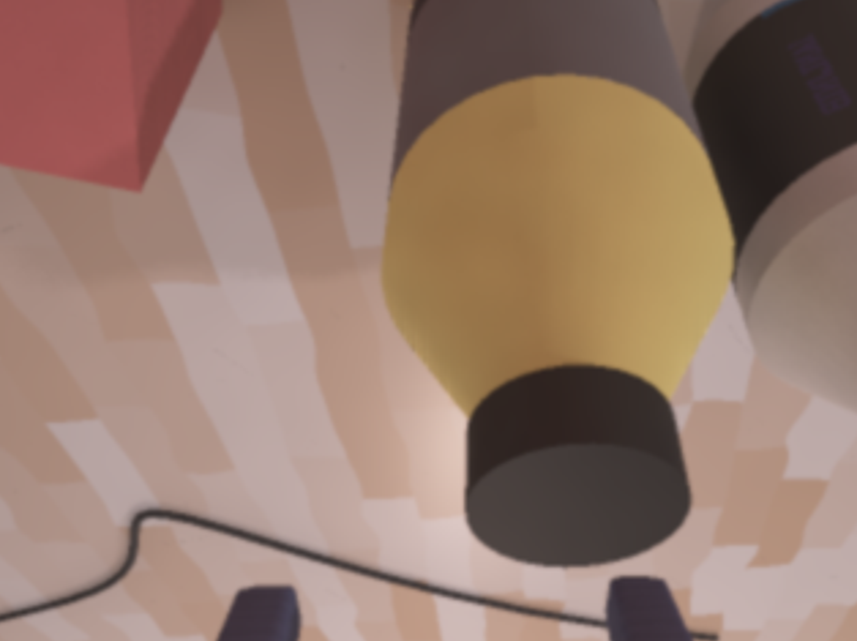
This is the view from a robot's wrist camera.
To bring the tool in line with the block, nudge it left.
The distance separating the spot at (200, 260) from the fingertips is 0.201 m.
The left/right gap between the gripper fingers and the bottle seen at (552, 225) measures 0.015 m to the right.
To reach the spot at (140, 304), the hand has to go left.
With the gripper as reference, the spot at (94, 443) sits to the left.
